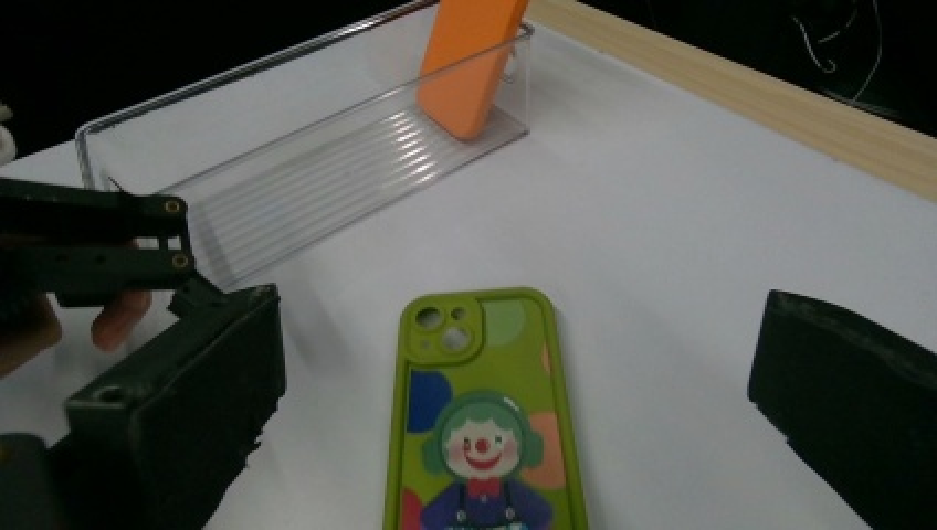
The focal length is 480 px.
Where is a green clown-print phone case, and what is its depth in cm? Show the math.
Position in the image: (482, 471)
Opposite edges: (394, 408), (566, 408)
Size in the image = 566 − 394 = 172 px
Actual size ≈ 7.3 cm
Distance from the camera = focal length × actual size ÷ size in the image = 480 × 7.3 ÷ 172 = 20.4 cm
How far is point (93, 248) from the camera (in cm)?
16.6
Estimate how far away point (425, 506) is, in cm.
18.1
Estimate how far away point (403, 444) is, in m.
0.198
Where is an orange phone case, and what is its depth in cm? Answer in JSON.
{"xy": [476, 25], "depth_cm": 31.1}
